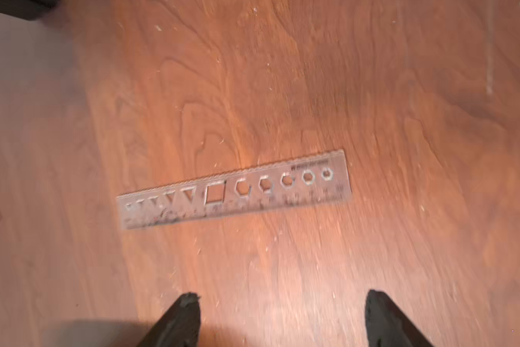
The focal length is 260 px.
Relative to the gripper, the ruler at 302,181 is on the right.
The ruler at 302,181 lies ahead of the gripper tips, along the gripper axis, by 3.8 inches.
